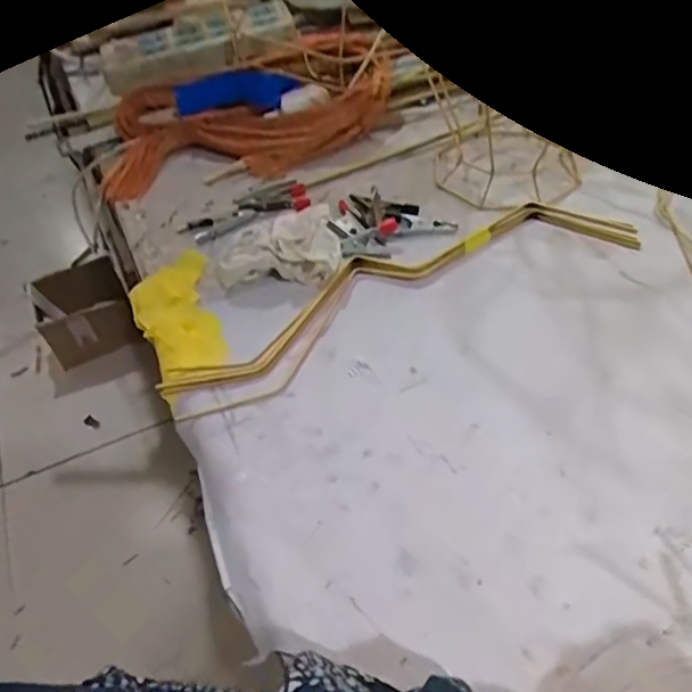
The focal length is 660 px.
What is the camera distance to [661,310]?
1.703 ft

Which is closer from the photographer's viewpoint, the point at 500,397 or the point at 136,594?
the point at 500,397

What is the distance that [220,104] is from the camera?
737mm

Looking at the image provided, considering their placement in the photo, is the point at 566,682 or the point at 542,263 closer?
the point at 566,682

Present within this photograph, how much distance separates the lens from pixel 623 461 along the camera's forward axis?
430 millimetres

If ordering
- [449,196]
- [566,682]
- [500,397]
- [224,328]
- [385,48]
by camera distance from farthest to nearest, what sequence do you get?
[385,48], [449,196], [224,328], [500,397], [566,682]

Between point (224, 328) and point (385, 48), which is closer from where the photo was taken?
point (224, 328)

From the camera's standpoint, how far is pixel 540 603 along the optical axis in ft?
1.213

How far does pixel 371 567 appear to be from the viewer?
1.290 feet

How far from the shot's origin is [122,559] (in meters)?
1.269

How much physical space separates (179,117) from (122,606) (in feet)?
3.115

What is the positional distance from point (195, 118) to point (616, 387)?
514 mm

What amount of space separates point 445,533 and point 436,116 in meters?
0.529

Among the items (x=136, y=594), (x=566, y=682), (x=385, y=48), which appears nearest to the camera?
(x=566, y=682)

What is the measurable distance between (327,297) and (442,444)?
17.4 cm

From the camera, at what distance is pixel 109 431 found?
5.075 ft

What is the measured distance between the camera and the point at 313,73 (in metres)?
0.761

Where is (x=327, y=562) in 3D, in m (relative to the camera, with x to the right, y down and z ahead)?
(-0.011, 0.130, 0.397)

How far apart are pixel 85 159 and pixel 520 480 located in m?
0.628

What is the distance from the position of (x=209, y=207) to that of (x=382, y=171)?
18.4 cm

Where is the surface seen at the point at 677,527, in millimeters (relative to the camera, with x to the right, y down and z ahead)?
(199, 109, 398)

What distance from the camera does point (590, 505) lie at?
16.14 inches

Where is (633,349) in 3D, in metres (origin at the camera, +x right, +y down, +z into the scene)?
(0.214, 0.003, 0.493)
